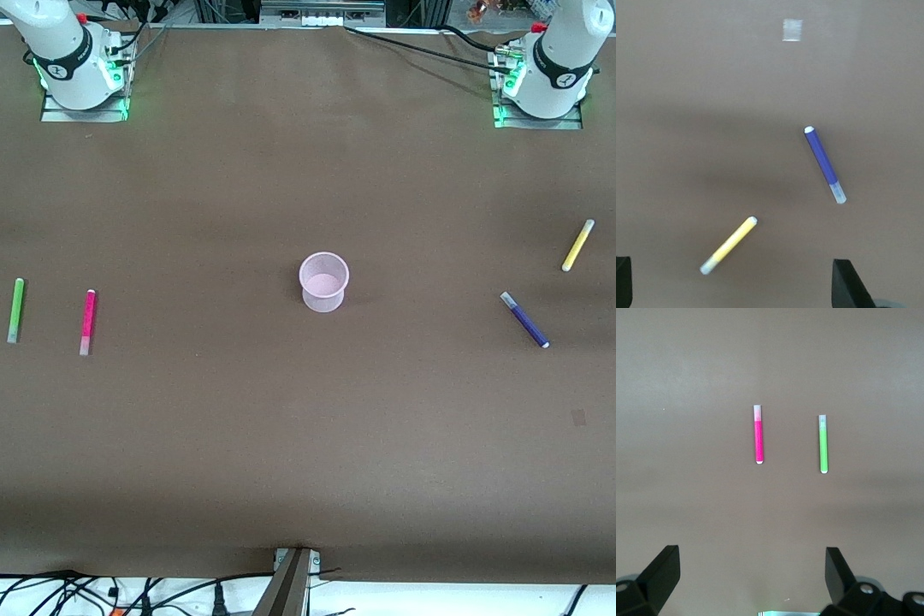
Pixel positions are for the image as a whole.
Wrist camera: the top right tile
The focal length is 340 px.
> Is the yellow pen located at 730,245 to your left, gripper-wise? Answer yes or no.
yes
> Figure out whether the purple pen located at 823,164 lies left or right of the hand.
Right for the purple pen located at 823,164.
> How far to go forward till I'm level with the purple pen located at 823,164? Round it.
Estimated 35 centimeters.
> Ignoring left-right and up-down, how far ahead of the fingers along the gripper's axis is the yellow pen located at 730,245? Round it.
Roughly 38 centimeters.
